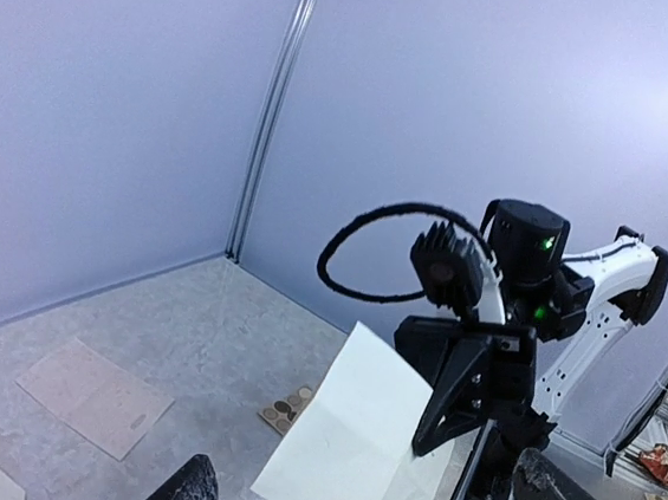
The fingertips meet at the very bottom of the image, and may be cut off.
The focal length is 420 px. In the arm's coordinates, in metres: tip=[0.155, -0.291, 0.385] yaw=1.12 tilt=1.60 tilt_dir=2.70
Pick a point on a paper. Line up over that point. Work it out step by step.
Paper: at (343, 472)
Where the gripper would land: below the picture
Error right in the picture: about 0.019 m
Error up in the picture: about 0.065 m
Picture right, in the arm's axes = (cos(yaw), sin(yaw)) = (cos(1.12), sin(1.12)) = (0.436, 0.900)
Picture up, in the arm's axes = (-sin(yaw), cos(yaw)) = (-0.900, 0.436)
Move = error right * picture right + error up * picture up = 0.019 * (0.436, 0.900) + 0.065 * (-0.900, 0.436) = (-0.050, 0.045) m
Target = tip + move = (0.155, -0.291) + (-0.050, 0.045) = (0.105, -0.246) m
Distance to move = sqrt((-0.050)^2 + 0.045^2) = 0.067 m
Lined up to begin with (within 0.02 m)? 0.067 >= 0.02, so no
